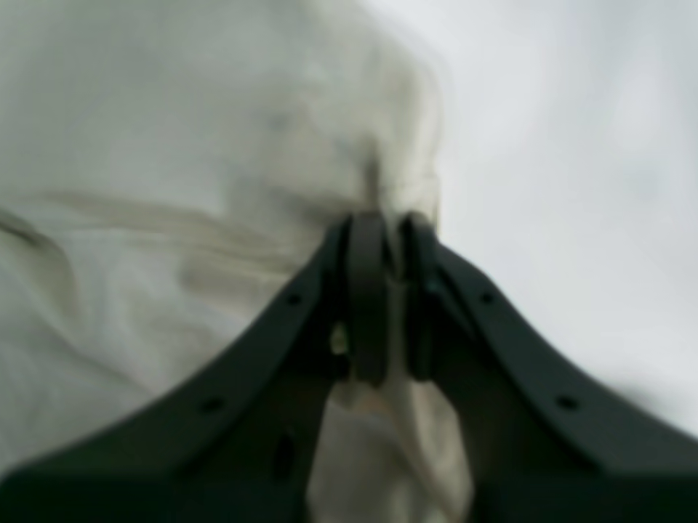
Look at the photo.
If you measured from the camera, how much farther would the point at (204, 258) be than the point at (257, 344)?
by 0.057 m

Is the point at (174, 313) set back farther from the camera than the point at (495, 315)?
yep

Not the pixel distance, the real one: how far is the point at (634, 490) from the point at (495, 315)?
Around 0.041 m, point to point.

